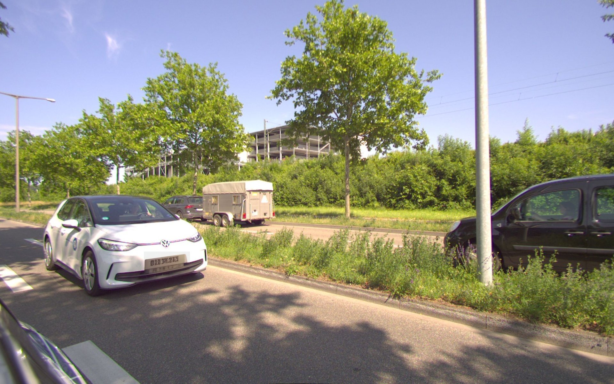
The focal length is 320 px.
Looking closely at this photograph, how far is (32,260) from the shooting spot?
789cm

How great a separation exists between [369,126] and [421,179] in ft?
36.8

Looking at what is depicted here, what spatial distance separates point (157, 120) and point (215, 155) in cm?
506

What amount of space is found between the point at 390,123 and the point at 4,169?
203ft

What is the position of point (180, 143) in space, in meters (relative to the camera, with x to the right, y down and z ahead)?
(-9.73, -3.70, 25.47)

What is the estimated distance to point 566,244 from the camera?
212 inches

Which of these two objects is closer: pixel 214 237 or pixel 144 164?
pixel 214 237

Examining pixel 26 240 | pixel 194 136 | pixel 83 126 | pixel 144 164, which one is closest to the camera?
pixel 26 240

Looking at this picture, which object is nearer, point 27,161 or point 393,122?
point 393,122

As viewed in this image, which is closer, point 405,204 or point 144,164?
point 405,204

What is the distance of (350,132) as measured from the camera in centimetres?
1717

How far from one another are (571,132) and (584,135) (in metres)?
1.37

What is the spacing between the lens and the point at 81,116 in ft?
108

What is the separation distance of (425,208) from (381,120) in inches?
524

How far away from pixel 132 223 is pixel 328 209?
70.4ft

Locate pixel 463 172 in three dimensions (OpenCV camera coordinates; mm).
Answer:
(12035, -1326, 23874)

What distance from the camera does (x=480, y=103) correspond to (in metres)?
4.31

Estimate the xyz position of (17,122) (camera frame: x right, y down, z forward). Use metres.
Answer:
(-24.01, -5.63, 26.88)

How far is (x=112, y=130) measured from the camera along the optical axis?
119ft

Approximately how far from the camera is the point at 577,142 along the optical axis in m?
23.8

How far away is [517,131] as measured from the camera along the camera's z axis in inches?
1058

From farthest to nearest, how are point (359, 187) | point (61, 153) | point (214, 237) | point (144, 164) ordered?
point (61, 153), point (144, 164), point (359, 187), point (214, 237)

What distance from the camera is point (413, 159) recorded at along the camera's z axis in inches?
1125
